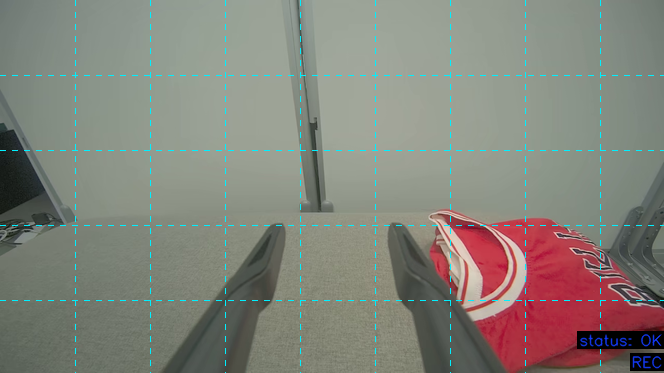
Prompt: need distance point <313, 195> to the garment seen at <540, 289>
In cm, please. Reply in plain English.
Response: Looks like 68.8cm.

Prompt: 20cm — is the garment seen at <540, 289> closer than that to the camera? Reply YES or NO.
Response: NO

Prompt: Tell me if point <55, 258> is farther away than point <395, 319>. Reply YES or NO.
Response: YES

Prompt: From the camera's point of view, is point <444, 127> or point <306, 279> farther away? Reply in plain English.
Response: It's point <444, 127>.

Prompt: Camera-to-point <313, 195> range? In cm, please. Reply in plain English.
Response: About 87.1cm.

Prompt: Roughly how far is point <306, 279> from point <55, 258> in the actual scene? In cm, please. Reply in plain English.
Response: Just about 45.4cm.

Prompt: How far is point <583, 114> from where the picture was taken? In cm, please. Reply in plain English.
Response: 64.2cm or so.

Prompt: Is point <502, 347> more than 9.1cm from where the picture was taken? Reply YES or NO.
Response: YES

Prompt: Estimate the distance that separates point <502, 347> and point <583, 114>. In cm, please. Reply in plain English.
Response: It's about 76.6cm.

